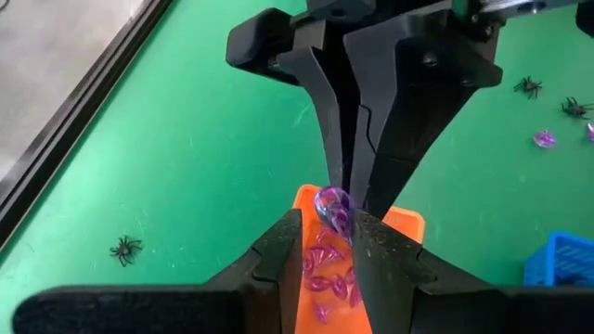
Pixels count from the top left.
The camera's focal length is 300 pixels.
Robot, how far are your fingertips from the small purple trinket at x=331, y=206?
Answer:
The gap is 0.5 inches.
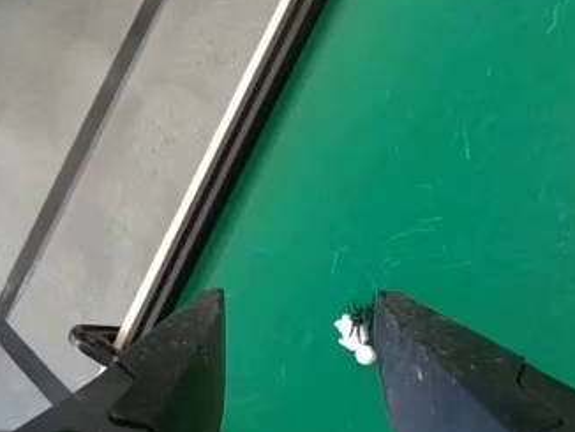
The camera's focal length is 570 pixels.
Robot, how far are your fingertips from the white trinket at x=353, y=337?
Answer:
The gap is 11.2 inches.
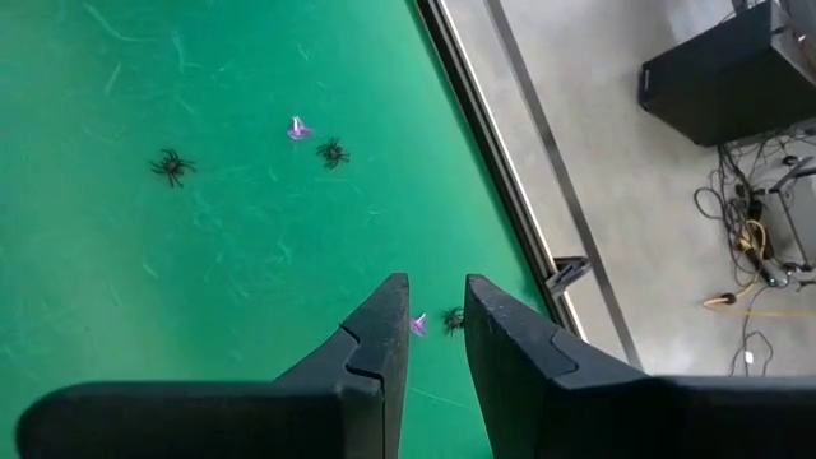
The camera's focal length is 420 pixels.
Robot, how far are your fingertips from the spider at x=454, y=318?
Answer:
The gap is 14.0 inches.
